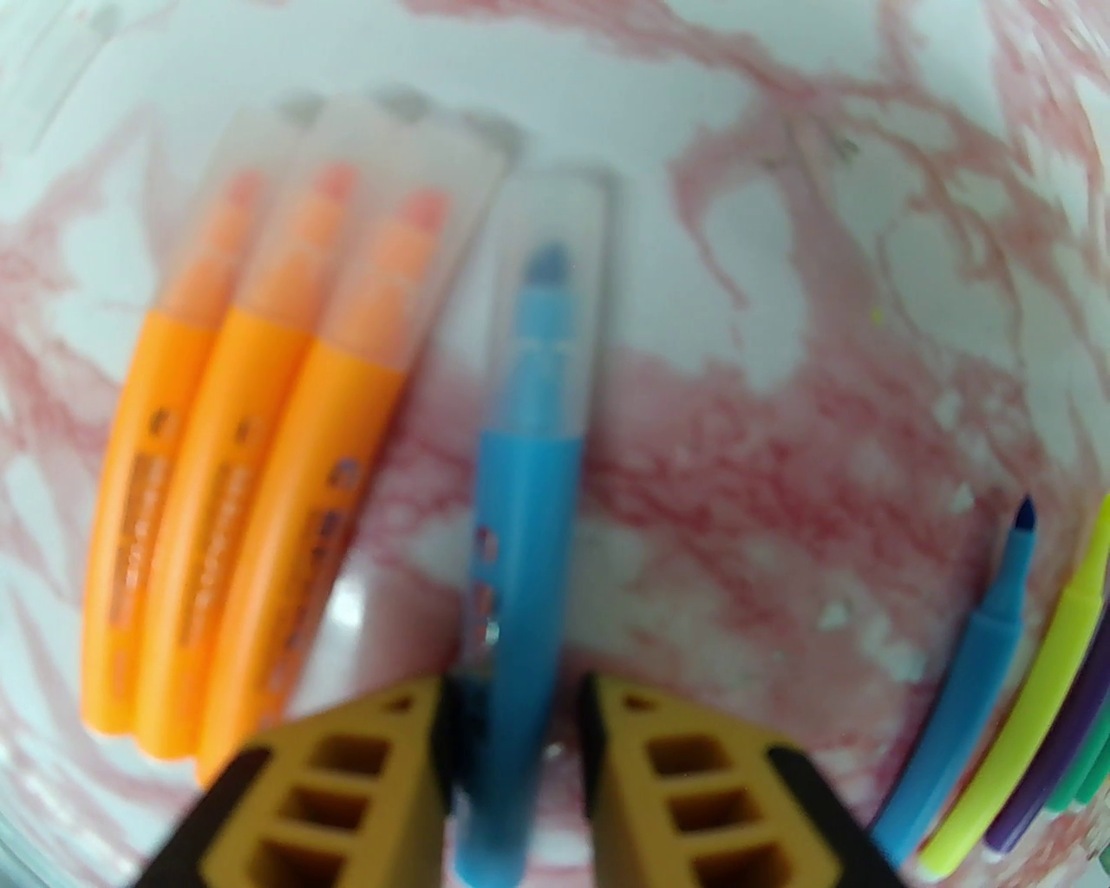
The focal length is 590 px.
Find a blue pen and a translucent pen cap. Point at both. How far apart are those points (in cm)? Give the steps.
Blue pen: pixel (530, 451), depth ~ 7.8 cm
Translucent pen cap: pixel (552, 214), depth ~ 7.9 cm
Offset across the image ~ 3.3 cm
Depth offset = 7.9 - 7.8 = 0.1 cm
Distance = sqrt(offset across the image**2 + depth offset**2) = sqrt(3.3**2 + 0.1**2) = 3.3 cm
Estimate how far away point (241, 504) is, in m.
0.08
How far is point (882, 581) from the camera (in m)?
0.09
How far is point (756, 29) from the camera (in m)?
0.08
